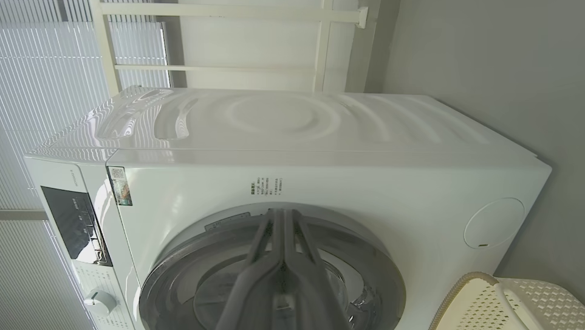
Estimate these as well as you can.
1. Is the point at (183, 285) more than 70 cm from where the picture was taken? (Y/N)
N
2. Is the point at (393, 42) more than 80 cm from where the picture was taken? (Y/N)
Y
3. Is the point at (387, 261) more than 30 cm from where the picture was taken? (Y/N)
Y
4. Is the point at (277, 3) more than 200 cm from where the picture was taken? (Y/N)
N
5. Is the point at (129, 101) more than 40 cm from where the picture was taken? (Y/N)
Y
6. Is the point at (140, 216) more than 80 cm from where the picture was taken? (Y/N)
N
